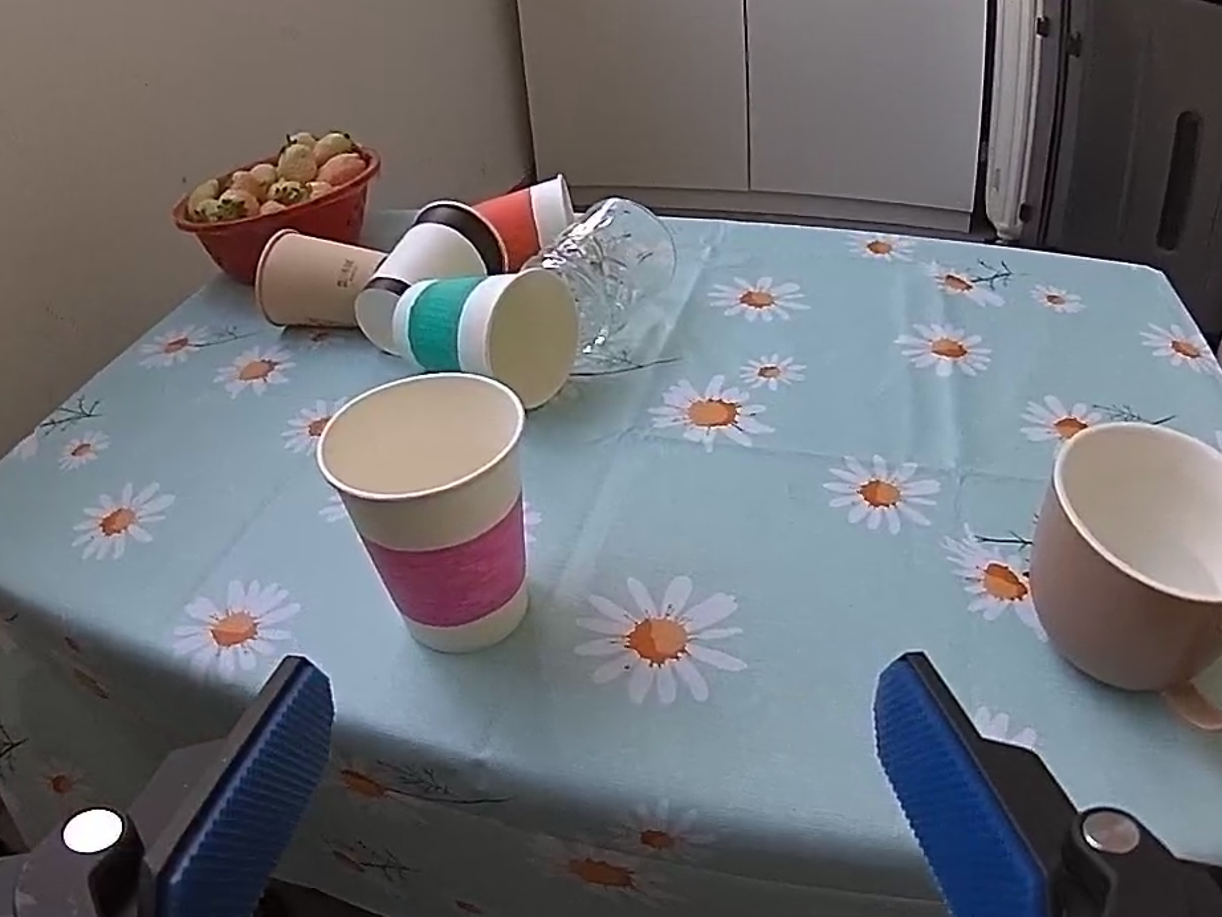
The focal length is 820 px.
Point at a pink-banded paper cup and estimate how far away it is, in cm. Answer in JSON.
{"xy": [419, 459], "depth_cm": 31.0}
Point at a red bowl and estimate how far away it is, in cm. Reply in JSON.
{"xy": [235, 244], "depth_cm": 59.1}
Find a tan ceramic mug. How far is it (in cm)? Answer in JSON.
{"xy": [1155, 542], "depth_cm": 28.9}
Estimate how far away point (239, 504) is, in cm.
41.0
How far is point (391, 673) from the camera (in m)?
0.313
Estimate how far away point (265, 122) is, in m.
1.034
